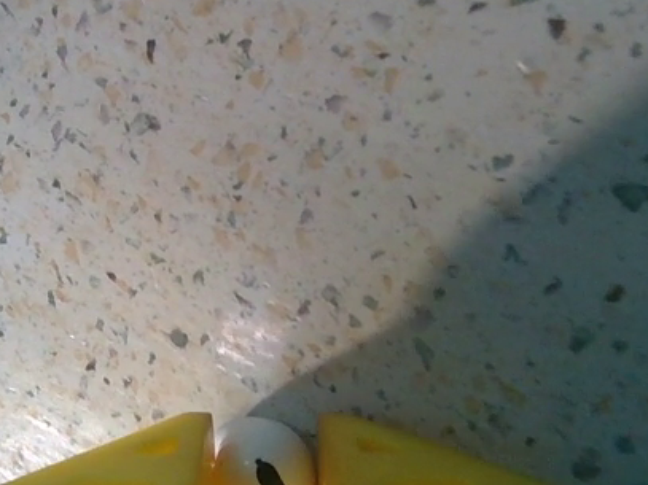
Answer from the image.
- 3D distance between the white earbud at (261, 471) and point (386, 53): 2.4 inches
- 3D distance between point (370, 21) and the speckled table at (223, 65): 0.9 inches
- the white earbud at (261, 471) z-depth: 3.6 inches
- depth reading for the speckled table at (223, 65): 3.6 inches
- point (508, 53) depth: 3.0 inches
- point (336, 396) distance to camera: 3.7 inches
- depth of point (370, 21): 3.2 inches
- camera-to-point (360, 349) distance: 3.6 inches
